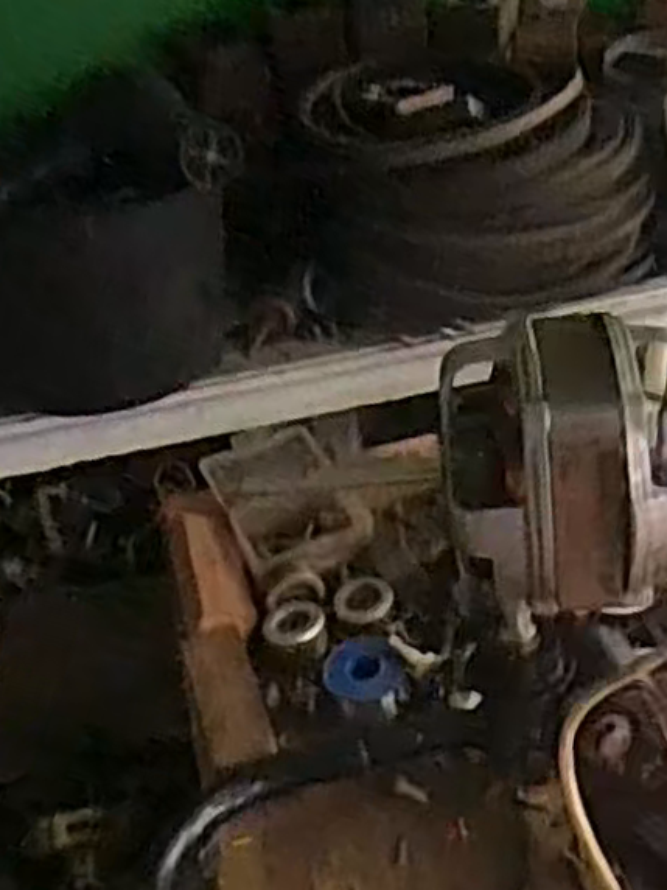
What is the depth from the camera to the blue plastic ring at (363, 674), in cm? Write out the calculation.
Edges: (321, 670), (404, 671)
Actual size across the line of sight ≈ 5.6 cm
Size in the image = √((404 − 321)² + (671 − 670)²) = 83 px
Focal length ≈ 1120 px
Depth = focal length × actual size ÷ size in the image = 1120 × 5.6 ÷ 83 = 75.6 cm
